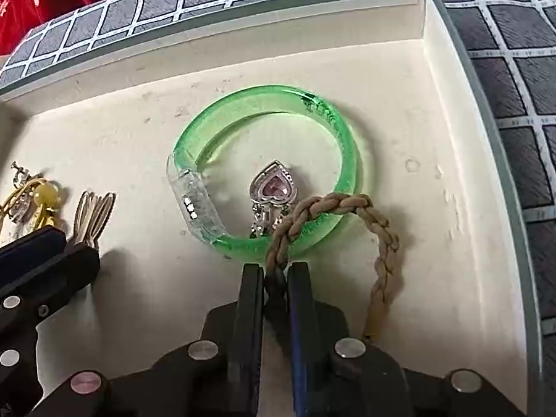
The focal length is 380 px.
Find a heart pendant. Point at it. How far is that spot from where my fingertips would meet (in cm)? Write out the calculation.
Where the fingertips would meet: pixel (274, 286), depth ≈ 12.9 cm
Heart pendant: pixel (273, 186), depth ≈ 14.5 cm
Forward = object depth - fingertip depth = 14.5 - 12.9 = 1.6 cm
Right of the fingertips ≈ 0.0 cm
Down from the fingertips ≈ -3.5 cm
Straight-line distance = sqrt(forward^2 + right^2 + down^2) = sqrt(1.6^2 + 0.0^2 + (-3.5)^2) = 3.8 cm
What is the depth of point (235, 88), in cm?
18.6
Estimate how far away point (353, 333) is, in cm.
11.8
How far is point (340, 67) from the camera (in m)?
0.175
